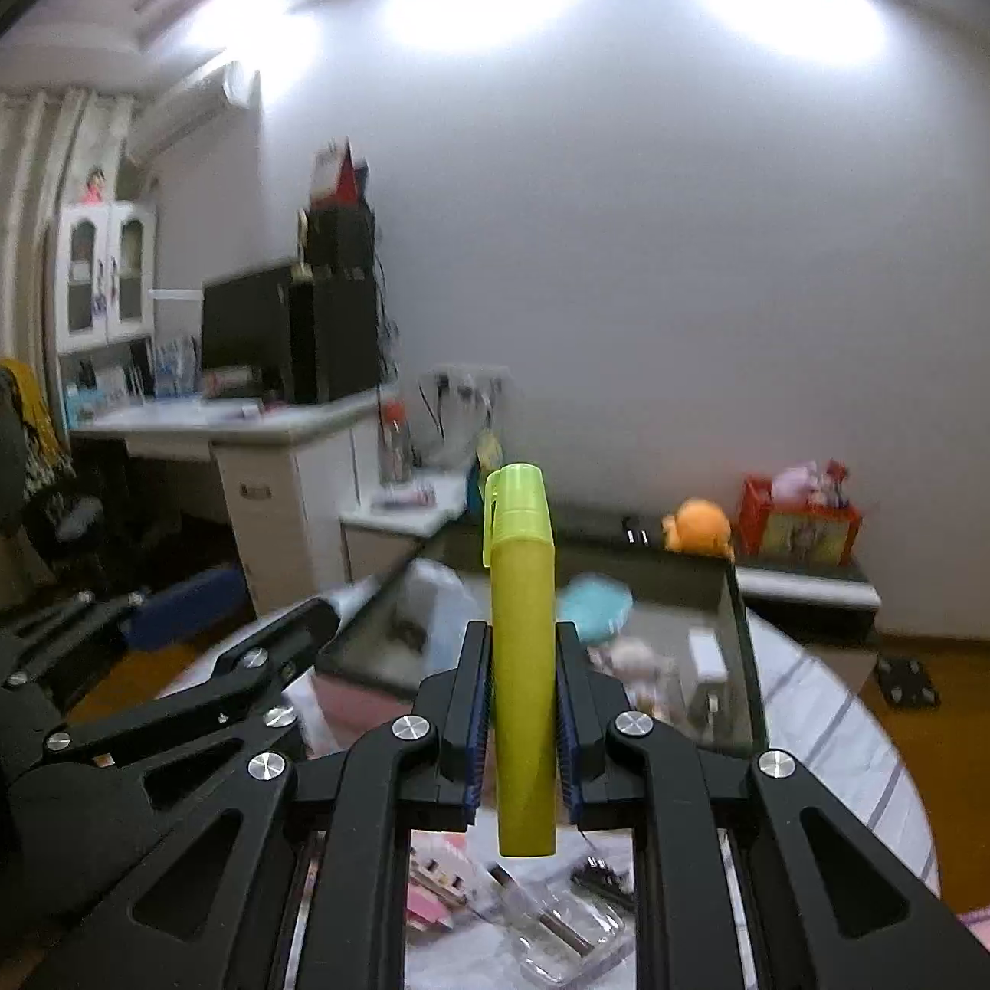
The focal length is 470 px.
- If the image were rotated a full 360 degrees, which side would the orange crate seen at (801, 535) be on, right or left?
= right
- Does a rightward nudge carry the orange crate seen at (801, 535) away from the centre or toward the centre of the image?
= away from the centre
